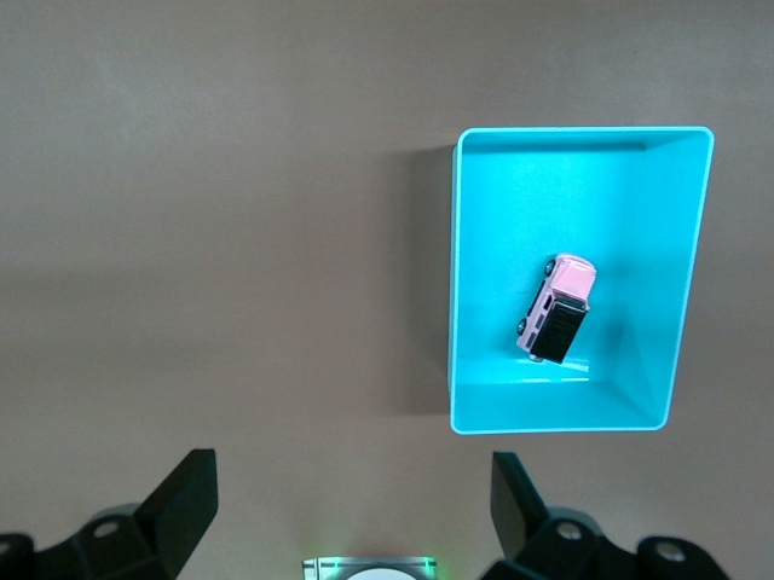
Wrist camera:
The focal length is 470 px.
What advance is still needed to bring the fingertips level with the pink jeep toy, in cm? 33.2
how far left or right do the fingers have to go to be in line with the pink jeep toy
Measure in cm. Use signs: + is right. 19.2
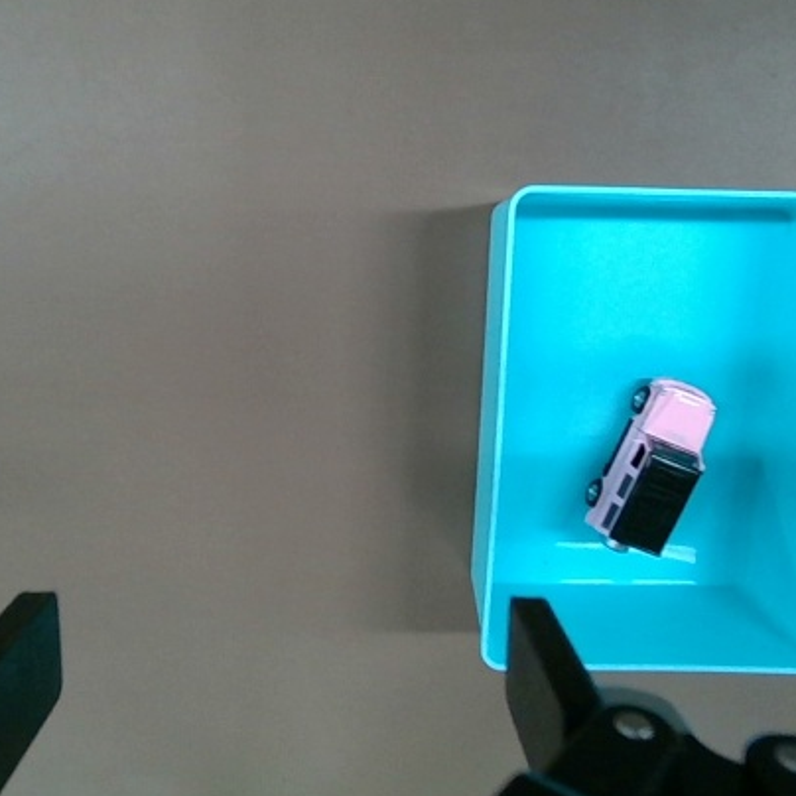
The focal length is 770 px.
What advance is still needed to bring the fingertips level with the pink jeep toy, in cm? 33.3
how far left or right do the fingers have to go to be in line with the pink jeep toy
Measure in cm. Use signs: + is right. 21.1
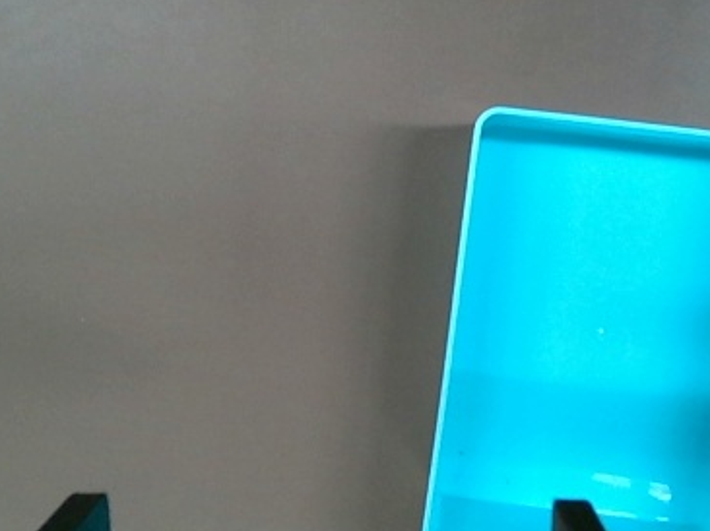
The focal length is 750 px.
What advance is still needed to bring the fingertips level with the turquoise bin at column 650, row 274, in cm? 37.6
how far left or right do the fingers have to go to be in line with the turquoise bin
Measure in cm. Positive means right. 20.5
